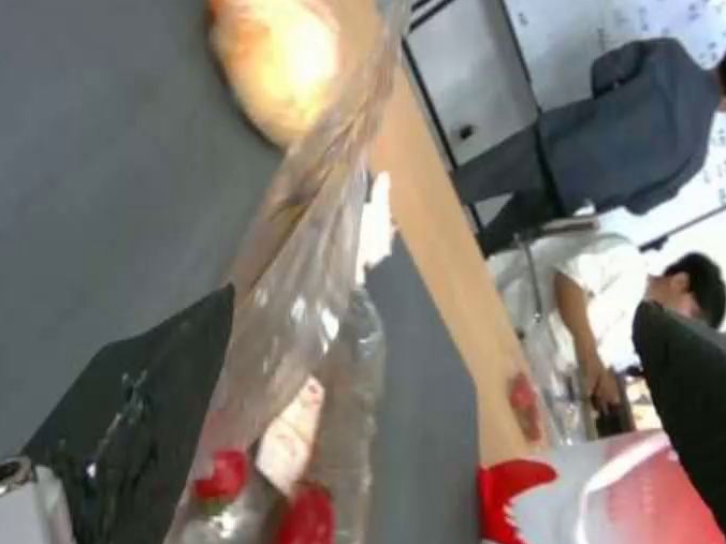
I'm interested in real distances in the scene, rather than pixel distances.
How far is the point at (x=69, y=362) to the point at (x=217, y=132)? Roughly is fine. Around 14 centimeters, point to point.
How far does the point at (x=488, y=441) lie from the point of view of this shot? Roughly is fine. Approximately 58 centimeters.
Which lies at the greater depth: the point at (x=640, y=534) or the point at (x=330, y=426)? That's the point at (x=640, y=534).
